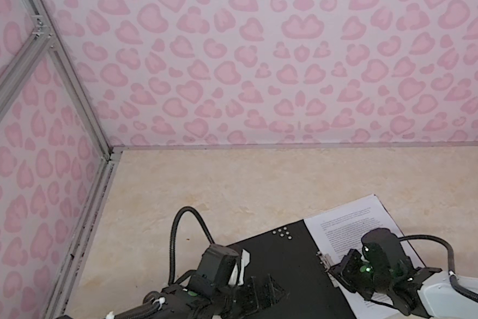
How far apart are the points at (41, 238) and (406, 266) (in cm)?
82.5
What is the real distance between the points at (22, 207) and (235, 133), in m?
0.588
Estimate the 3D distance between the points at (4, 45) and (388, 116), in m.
0.960
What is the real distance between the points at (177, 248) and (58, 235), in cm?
49.5
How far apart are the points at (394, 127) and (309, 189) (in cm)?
33.9
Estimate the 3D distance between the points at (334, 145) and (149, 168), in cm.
55.5
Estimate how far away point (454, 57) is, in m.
1.053
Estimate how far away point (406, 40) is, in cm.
101.6
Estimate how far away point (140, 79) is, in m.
1.093
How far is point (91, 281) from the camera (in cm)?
95.9
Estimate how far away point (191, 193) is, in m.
1.133
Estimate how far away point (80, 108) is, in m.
1.122
